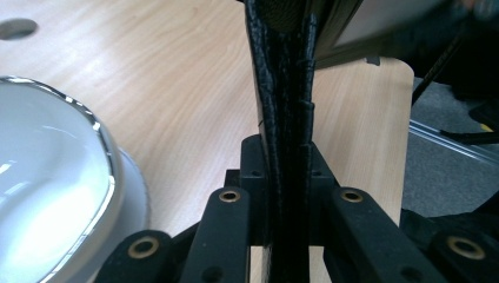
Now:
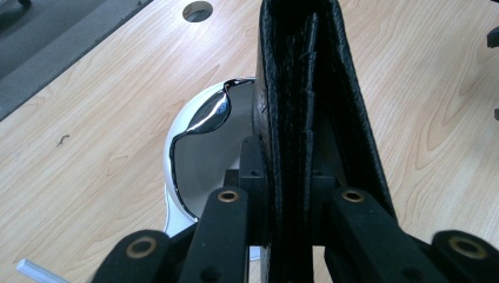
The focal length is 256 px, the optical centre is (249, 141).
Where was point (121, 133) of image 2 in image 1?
out of view
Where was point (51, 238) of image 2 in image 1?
out of view
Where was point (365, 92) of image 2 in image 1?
[210, 108]
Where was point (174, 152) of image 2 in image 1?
out of view
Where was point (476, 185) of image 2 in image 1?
hidden
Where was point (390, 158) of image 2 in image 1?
hidden
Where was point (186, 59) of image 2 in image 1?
out of view
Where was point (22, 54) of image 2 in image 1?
out of view
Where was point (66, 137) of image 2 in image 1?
out of view
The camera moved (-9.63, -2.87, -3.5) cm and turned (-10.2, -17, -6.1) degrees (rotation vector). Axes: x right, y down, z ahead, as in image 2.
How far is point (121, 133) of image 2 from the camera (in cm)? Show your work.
Match in image 1: out of view, so can't triangulate
Estimated depth ≈ 32.4 cm
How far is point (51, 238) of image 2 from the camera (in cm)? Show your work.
Match in image 1: out of view, so can't triangulate
Estimated depth ≈ 27.8 cm
